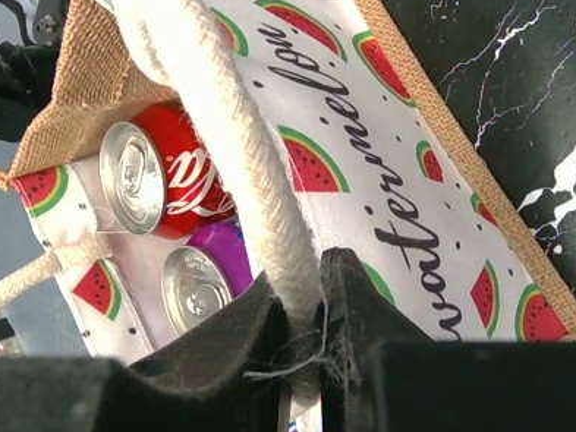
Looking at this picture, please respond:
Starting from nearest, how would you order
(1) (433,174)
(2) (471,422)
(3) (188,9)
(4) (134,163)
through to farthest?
1. (2) (471,422)
2. (3) (188,9)
3. (1) (433,174)
4. (4) (134,163)

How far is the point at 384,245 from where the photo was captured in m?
0.198

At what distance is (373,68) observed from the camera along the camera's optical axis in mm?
274

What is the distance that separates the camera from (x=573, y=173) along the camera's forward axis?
245 mm

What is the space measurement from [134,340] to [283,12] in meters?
0.175

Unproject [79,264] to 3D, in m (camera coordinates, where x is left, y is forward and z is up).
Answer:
(0.097, 0.283, -0.023)

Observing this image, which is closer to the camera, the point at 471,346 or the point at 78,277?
the point at 471,346

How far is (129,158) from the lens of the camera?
0.885 ft

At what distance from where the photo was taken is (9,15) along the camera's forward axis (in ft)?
1.897

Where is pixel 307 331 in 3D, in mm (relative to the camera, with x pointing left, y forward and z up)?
(-4, 110, -22)

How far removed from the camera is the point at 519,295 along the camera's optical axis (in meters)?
0.248

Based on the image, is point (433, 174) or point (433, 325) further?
point (433, 174)

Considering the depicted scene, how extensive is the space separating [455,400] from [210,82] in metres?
0.075

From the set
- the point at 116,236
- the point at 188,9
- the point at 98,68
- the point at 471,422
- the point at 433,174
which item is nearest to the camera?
the point at 471,422

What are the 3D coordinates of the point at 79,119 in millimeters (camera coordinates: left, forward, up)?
(88, 253, 41)

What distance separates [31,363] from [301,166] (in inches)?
6.21

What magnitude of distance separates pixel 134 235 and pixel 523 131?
7.69 inches

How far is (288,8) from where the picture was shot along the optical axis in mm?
262

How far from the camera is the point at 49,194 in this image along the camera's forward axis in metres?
0.280

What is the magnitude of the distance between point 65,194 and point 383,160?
6.08 inches

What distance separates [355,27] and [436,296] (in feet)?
0.495

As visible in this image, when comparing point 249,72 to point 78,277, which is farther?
point 78,277

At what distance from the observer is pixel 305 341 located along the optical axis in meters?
0.110
